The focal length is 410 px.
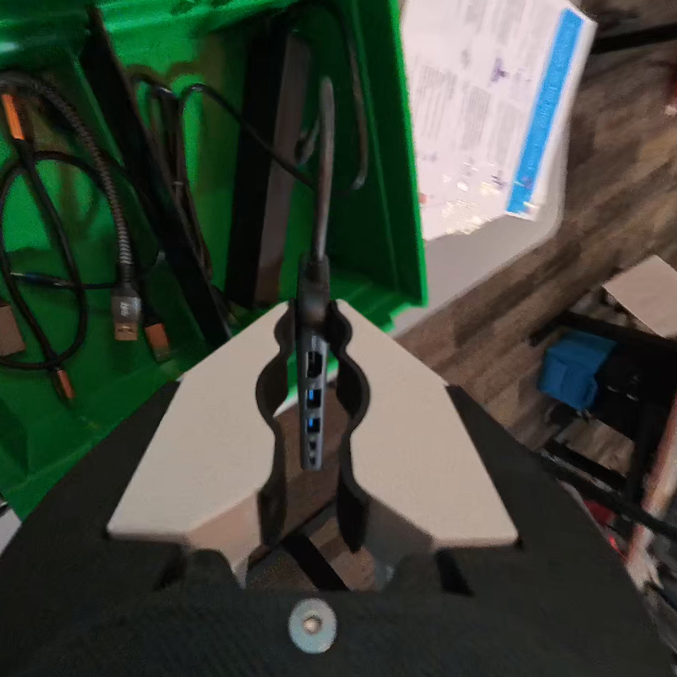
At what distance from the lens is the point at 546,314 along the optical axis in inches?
88.97

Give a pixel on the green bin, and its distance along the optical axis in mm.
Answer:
[382, 114], 255 mm

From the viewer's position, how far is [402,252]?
302 mm

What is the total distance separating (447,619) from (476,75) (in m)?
0.472

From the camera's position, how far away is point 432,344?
1.733m

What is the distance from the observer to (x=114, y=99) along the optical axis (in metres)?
0.194

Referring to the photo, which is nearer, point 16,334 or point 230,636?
point 230,636

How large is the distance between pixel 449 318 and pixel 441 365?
22.3cm

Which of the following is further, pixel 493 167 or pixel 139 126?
pixel 493 167

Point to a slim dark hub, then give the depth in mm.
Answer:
(313, 406), 152 mm

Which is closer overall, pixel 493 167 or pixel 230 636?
pixel 230 636

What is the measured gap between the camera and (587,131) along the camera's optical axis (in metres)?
1.912

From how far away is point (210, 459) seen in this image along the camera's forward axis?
2.93 inches

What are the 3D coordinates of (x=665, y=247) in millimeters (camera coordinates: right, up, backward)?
(2282, 632, -3029)

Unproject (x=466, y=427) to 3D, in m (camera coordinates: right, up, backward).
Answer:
(0.026, -0.018, -0.084)

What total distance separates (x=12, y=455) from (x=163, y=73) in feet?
0.790

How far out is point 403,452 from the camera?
0.256ft

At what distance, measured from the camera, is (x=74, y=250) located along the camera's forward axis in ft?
0.808

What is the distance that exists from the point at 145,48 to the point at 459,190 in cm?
32.1
